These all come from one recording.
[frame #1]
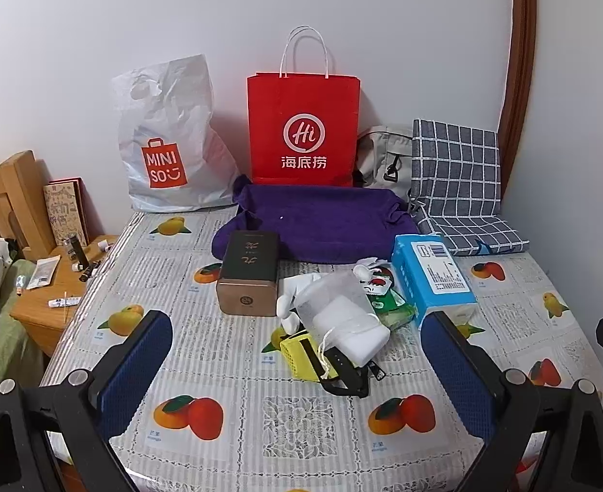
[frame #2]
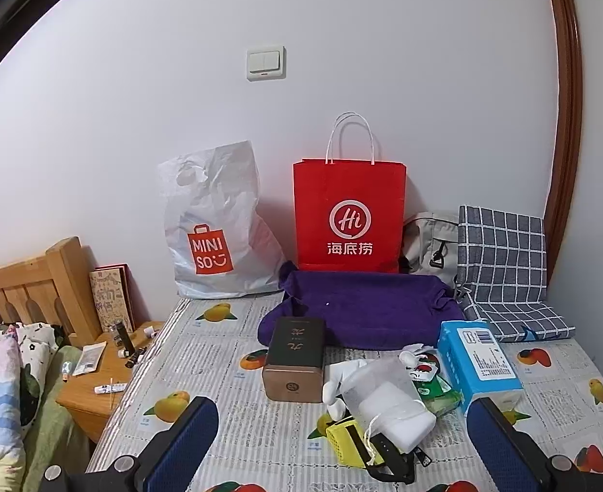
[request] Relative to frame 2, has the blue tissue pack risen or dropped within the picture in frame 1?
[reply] risen
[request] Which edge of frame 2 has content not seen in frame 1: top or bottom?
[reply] top
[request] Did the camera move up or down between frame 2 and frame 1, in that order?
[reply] down
